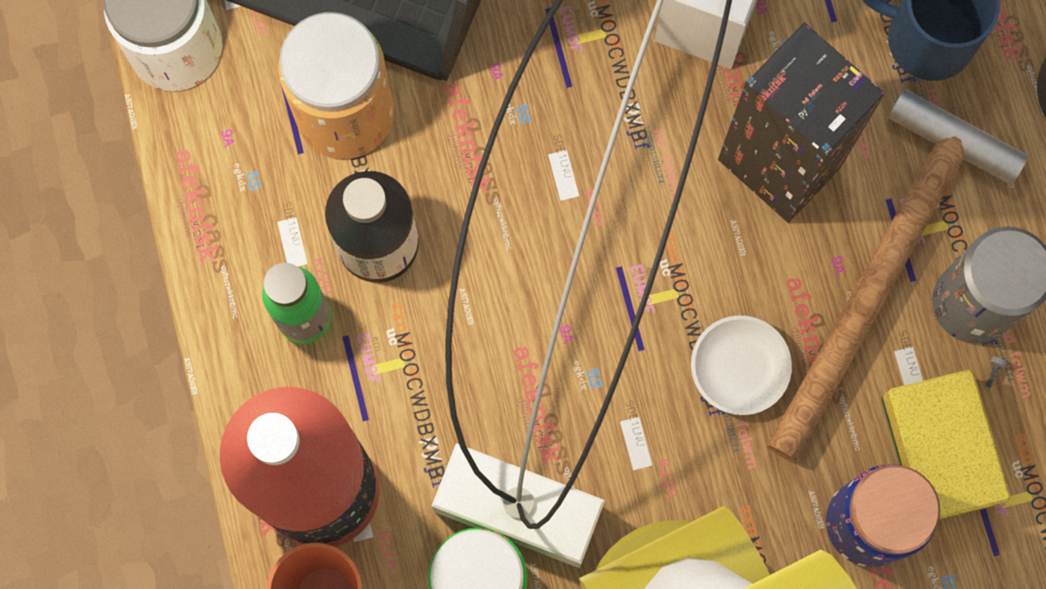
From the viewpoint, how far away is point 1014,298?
142.1cm

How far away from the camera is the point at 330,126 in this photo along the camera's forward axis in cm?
147.5

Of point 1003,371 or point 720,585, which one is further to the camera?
point 1003,371

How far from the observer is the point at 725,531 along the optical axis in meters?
1.371

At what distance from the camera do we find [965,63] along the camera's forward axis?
156.1cm

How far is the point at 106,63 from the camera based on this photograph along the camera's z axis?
2279 millimetres

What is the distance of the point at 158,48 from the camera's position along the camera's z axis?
1.482m

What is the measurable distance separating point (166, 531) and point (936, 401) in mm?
992

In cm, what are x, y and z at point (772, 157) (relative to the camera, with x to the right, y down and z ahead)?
(18.4, -10.1, 145.8)

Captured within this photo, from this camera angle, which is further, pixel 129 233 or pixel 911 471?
pixel 129 233

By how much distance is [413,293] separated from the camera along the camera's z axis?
1.547 m

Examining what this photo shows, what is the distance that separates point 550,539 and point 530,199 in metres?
0.277

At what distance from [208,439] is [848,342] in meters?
0.498

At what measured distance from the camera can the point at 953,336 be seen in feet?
5.032

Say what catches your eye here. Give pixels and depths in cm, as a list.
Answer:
- jar (336,85): 143.8 cm
- can (991,285): 142.3 cm

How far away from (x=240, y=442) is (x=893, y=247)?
556 mm

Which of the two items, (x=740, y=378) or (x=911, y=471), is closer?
(x=911, y=471)

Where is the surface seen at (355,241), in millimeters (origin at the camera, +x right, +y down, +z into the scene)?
(-123, -39, 1445)
